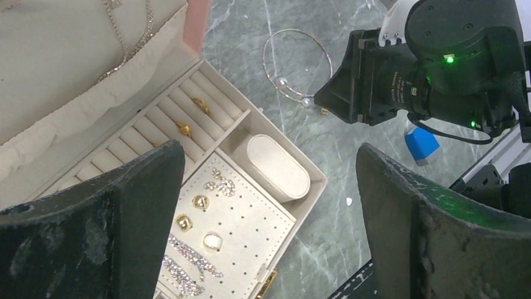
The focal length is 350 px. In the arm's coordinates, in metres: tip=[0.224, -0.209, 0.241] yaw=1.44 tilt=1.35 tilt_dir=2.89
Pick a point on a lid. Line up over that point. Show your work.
Lid: pixel (270, 159)
Spot straight below the gripper: (163, 213)
Offset right in the image ~ 0.071 m
Offset up in the image ~ 0.043 m
Image right, in the arm's axes = (cos(yaw), sin(yaw)) = (cos(1.44), sin(1.44)) = (0.130, 0.991)
Image up, in the arm's axes = (-sin(yaw), cos(yaw)) = (-0.991, 0.130)
Move = offset right * image right + offset up * image up = 0.071 * (0.130, 0.991) + 0.043 * (-0.991, 0.130) = (-0.033, 0.076) m
New position = tip + move = (0.224, -0.209) + (-0.033, 0.076) = (0.191, -0.133) m
Length of the move = sqrt((-0.033)**2 + 0.076**2) = 0.083 m
Lined up before the move (within 0.02 m)? 0.083 >= 0.02, so no
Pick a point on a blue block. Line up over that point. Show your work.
Blue block: pixel (421, 141)
Spot straight below the gripper: (163, 213)
Offset right in the image ~ 0.344 m
Offset up in the image ~ 0.125 m
Image right, in the arm's axes = (cos(yaw), sin(yaw)) = (cos(1.44), sin(1.44)) = (0.130, 0.991)
Image up, in the arm's axes = (-sin(yaw), cos(yaw)) = (-0.991, 0.130)
Move = offset right * image right + offset up * image up = 0.344 * (0.130, 0.991) + 0.125 * (-0.991, 0.130) = (-0.079, 0.357) m
New position = tip + move = (0.224, -0.209) + (-0.079, 0.357) = (0.145, 0.148) m
Length of the move = sqrt((-0.079)**2 + 0.357**2) = 0.366 m
Lined up before the move (within 0.02 m)? 0.366 >= 0.02, so no
